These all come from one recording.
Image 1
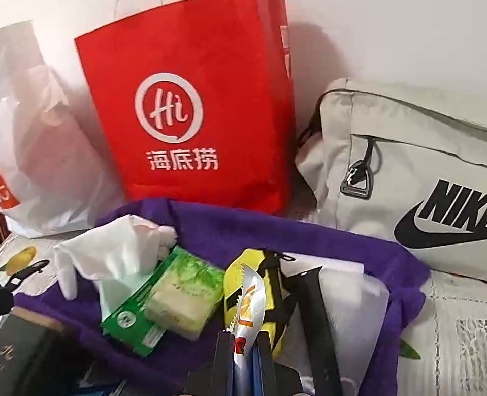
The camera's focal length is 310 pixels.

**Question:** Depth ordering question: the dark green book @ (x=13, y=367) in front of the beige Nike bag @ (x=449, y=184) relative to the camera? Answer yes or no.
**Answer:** yes

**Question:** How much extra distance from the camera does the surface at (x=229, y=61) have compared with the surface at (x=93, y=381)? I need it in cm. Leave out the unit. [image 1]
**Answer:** 6

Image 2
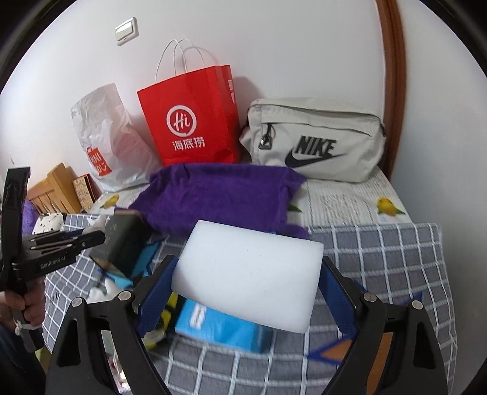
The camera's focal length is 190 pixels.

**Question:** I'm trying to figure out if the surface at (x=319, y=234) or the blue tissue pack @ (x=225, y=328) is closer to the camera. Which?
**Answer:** blue tissue pack @ (x=225, y=328)

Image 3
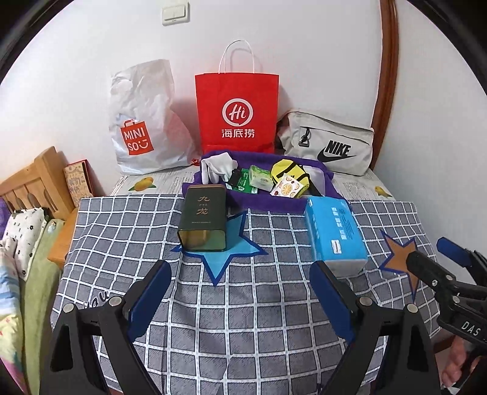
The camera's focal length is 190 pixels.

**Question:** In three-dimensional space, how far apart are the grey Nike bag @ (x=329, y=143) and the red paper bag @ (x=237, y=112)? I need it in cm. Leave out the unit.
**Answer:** 29

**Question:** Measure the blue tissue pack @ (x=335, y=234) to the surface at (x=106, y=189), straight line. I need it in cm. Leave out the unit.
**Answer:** 92

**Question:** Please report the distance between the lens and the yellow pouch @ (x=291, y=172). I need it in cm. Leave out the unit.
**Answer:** 44

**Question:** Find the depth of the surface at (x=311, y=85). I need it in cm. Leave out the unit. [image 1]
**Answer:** 41

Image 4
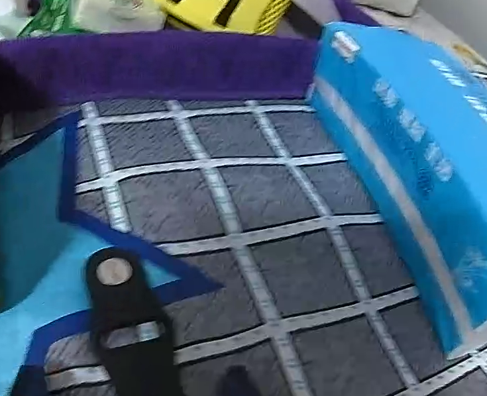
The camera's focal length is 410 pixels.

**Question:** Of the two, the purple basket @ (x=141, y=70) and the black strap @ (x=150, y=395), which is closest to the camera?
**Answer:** black strap

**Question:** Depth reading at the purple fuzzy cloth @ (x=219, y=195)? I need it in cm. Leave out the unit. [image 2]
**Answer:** 41

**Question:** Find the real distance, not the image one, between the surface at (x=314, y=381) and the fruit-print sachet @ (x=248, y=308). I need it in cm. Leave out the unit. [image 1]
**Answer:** 14

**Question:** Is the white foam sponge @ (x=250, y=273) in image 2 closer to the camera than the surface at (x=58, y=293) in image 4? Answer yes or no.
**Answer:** yes

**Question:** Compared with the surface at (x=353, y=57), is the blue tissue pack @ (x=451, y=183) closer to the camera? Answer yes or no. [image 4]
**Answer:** yes

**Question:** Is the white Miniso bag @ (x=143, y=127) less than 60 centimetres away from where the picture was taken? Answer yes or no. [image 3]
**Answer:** yes

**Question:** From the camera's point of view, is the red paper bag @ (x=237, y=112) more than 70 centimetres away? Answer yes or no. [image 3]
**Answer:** no

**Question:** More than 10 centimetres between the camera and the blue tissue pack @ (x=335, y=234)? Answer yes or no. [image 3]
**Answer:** yes

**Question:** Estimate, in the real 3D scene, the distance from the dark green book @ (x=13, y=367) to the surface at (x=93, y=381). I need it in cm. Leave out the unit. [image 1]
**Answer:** 8

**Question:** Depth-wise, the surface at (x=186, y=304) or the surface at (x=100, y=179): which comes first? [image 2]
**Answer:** surface at (x=186, y=304)

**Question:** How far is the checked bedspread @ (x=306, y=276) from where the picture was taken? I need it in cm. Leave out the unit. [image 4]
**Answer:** 15

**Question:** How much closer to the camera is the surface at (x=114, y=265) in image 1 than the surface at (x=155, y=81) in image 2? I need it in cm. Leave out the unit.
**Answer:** 13

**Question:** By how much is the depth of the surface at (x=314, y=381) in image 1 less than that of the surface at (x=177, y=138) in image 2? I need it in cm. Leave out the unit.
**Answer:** 25

